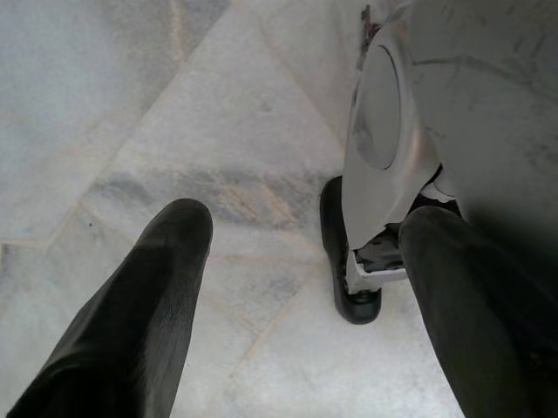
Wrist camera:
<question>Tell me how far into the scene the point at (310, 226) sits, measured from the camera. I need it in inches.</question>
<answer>Roughly 20.1 in from the viewpoint.</answer>
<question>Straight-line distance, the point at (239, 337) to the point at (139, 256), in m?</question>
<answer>Roughly 0.475 m in a straight line.</answer>
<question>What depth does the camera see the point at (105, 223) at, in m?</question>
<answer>Close to 0.516 m.</answer>
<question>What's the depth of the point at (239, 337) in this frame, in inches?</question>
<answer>Estimated at 20.2 in.</answer>
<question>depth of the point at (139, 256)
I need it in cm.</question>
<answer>Depth: 7.0 cm.</answer>
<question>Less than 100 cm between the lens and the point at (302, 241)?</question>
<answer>yes</answer>
